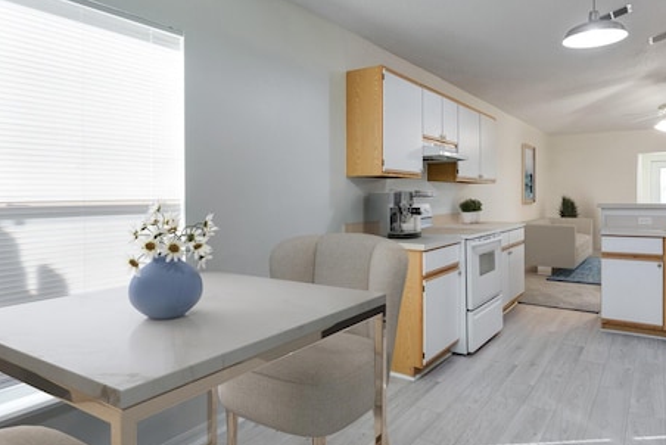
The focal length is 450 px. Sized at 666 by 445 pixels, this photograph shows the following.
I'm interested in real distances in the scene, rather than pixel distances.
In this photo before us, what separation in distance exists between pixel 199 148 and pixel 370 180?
158 cm

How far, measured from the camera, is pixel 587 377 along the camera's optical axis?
9.53 feet

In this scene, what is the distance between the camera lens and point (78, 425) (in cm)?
183

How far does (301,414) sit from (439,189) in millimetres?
3353

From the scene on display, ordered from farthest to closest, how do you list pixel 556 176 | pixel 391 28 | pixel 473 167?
1. pixel 556 176
2. pixel 473 167
3. pixel 391 28

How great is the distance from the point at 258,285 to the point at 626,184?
28.8 ft

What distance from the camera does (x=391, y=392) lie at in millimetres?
2753

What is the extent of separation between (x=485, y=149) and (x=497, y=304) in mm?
1804

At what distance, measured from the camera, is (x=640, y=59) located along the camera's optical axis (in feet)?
13.8

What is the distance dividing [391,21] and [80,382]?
2.87 m

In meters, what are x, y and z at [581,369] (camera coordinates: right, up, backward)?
(1.68, -0.99, -3.04)

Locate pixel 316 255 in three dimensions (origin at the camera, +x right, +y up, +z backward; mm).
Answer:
(-74, -148, -2081)

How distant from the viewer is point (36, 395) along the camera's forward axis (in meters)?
1.74

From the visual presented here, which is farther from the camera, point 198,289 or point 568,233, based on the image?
point 568,233

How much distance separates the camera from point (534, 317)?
4.31 metres

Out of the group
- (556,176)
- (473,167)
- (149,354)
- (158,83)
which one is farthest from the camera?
(556,176)

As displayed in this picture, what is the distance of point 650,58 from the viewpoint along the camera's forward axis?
417cm

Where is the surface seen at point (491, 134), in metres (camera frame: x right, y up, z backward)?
(1.77, 0.98, -4.97)

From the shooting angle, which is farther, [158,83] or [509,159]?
[509,159]

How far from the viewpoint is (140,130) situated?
6.78 feet

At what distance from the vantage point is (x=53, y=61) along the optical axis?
1767 mm

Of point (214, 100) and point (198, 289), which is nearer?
point (198, 289)

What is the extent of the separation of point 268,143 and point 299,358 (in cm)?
138
